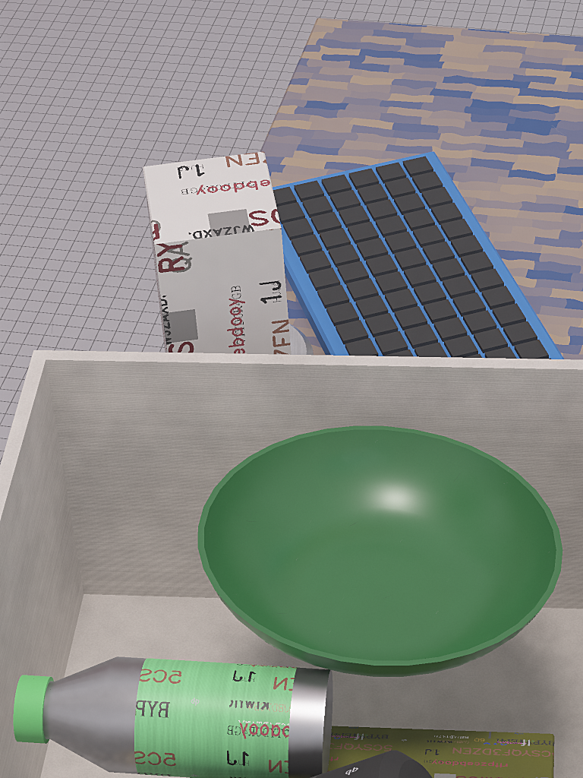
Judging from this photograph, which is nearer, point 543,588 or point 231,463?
point 543,588

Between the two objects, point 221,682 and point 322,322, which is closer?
point 221,682

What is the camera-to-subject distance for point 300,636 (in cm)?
111.4

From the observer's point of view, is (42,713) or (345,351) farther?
(345,351)

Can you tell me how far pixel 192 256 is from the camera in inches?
48.59

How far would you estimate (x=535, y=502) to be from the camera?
1.148m

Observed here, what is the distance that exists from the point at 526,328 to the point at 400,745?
415 mm

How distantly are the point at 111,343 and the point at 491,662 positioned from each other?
1.561m

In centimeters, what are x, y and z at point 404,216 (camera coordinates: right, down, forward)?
(7.3, -11.2, 155.9)

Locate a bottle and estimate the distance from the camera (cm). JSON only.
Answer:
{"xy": [184, 717], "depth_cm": 105.6}

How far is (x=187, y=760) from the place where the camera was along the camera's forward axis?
1.061m

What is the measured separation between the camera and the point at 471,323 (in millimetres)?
1470

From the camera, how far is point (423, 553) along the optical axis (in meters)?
1.165

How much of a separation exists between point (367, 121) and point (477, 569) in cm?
59.1

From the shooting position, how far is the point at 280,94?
3.169 meters

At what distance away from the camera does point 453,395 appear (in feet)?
3.970

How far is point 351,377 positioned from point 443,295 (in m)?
0.295

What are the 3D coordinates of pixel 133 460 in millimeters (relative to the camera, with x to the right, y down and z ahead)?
(-82, 37, 1261)
